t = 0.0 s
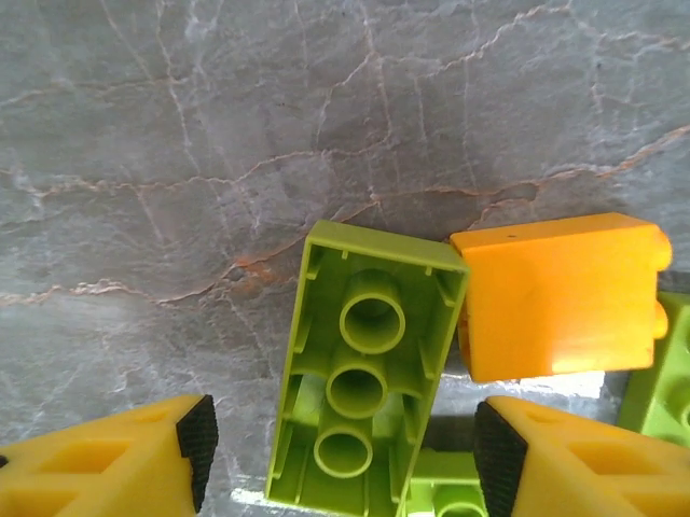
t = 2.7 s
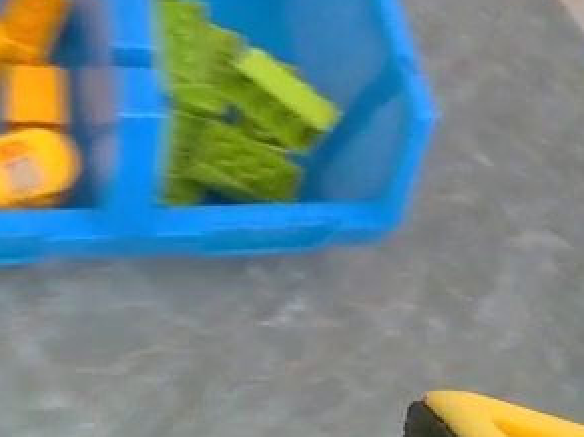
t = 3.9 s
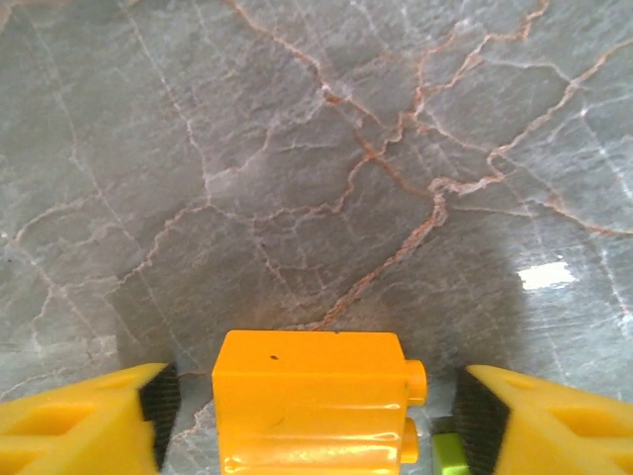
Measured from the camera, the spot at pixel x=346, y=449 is 7.7 cm away.
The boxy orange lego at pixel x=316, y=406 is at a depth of 7.4 cm.
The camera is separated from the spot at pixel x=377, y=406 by 7.5 cm.
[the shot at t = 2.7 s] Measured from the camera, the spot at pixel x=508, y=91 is 59.8 cm away.
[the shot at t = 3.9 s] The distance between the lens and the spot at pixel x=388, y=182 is 7.7 cm.
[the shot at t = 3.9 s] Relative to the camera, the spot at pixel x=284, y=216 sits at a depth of 7.9 cm.
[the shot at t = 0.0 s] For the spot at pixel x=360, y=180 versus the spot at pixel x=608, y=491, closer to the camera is the spot at pixel x=608, y=491.
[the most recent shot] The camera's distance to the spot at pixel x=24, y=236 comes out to 8.1 cm.
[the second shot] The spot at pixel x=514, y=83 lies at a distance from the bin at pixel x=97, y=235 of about 36.1 cm.
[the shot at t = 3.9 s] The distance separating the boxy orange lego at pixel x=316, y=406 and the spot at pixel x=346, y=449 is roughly 1.2 cm.
